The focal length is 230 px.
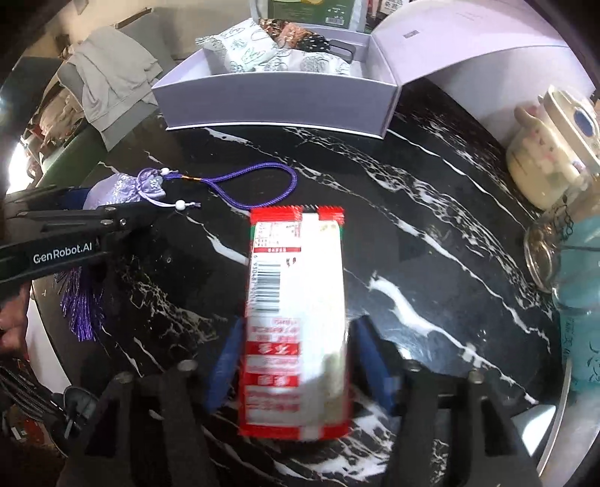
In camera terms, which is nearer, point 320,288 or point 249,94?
point 320,288

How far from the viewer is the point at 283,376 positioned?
0.108 meters

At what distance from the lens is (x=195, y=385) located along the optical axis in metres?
0.066

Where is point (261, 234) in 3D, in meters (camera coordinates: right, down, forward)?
(-0.022, -0.015, 0.137)

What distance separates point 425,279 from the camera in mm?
135

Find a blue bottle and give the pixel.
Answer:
[581,300]

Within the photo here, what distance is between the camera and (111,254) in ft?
0.468

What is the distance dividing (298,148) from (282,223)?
79mm

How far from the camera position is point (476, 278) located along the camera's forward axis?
134 mm

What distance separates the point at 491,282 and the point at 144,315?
0.254 m

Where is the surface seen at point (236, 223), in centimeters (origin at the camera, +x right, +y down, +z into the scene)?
(-4.2, -2.4, 15.0)

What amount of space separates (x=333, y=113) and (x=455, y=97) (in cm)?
17.6

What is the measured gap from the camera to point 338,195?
15.8 cm

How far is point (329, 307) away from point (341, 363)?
0.031 metres

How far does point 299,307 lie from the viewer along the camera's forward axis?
12.1cm

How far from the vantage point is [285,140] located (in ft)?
0.588

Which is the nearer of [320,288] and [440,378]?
[440,378]
